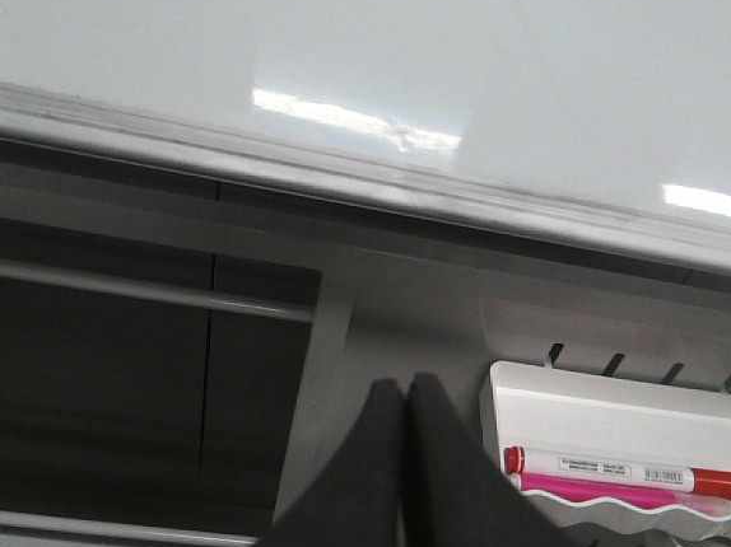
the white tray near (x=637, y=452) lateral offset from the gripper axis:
14.0 cm right
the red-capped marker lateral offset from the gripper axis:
12.5 cm right
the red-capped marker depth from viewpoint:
36.6 cm
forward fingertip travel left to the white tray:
21.7 cm
